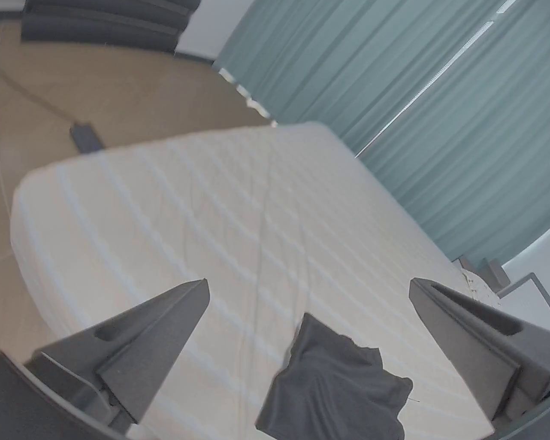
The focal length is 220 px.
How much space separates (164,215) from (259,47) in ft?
6.241

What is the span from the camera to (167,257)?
0.322 meters

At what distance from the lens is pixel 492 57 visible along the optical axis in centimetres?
79.1

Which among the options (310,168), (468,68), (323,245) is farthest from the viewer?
(468,68)

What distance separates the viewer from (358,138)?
1535 mm

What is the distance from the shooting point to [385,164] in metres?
1.525

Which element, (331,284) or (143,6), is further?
(143,6)

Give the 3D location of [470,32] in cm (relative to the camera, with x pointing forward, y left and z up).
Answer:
(78.8, -130.9, 122.9)

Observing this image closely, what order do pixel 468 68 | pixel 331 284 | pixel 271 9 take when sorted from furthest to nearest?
pixel 271 9, pixel 468 68, pixel 331 284

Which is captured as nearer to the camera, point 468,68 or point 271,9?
point 468,68

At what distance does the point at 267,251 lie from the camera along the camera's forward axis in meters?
0.448

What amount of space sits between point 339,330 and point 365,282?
0.642 ft

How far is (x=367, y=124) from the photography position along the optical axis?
1.458m

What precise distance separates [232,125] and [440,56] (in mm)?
1575

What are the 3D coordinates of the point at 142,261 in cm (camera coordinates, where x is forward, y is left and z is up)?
(29.6, 18.5, -6.2)

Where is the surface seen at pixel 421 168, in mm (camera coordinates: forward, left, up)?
(1414, -1091, 353)

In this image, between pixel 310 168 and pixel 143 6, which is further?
pixel 143 6

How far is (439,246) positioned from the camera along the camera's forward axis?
5.252ft

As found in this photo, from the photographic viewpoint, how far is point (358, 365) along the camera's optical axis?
389 mm

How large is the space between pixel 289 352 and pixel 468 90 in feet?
5.922

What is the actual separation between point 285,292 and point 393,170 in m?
1.499

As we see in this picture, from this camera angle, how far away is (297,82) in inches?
61.52

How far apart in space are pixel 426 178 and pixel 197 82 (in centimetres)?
194.8
